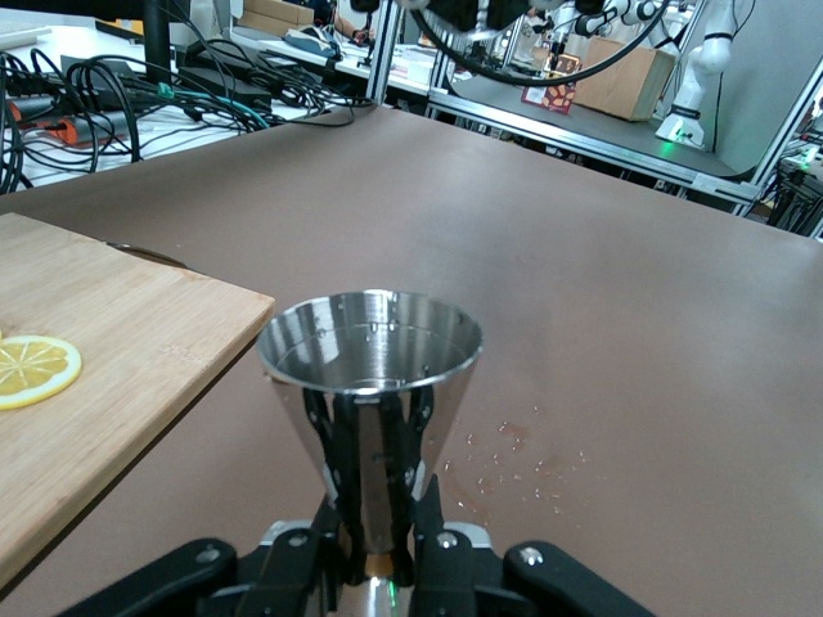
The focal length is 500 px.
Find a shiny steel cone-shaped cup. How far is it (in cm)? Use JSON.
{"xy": [369, 366], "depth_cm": 12.6}
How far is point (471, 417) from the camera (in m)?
0.362
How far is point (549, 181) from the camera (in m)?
1.047
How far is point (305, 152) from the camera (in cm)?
81.4
